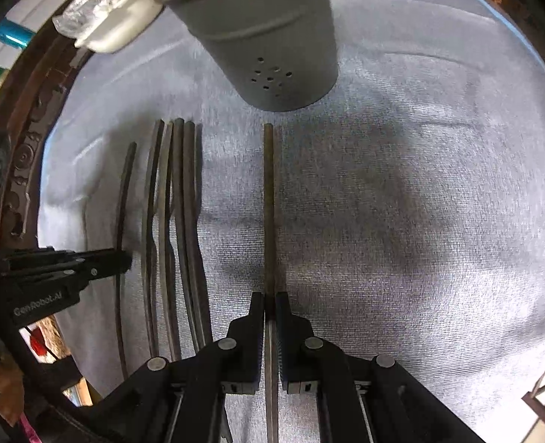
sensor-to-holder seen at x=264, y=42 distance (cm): 8
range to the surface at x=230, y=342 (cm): 8
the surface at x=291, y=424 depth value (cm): 11
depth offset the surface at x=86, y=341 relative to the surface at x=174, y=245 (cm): 3
